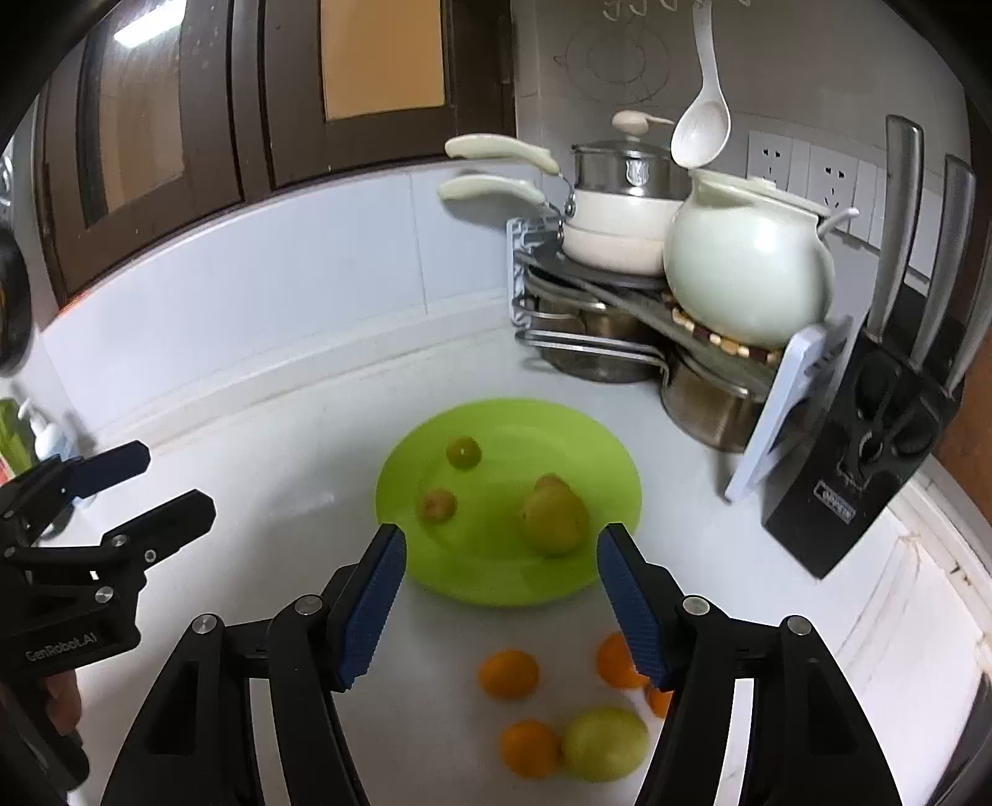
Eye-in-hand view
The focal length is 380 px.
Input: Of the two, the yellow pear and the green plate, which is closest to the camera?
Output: yellow pear
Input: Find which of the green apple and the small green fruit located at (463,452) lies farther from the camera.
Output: small green fruit
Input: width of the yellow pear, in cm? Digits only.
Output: 5.3
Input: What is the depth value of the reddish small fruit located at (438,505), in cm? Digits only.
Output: 28.5
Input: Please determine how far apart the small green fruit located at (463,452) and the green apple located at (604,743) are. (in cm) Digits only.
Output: 25.2
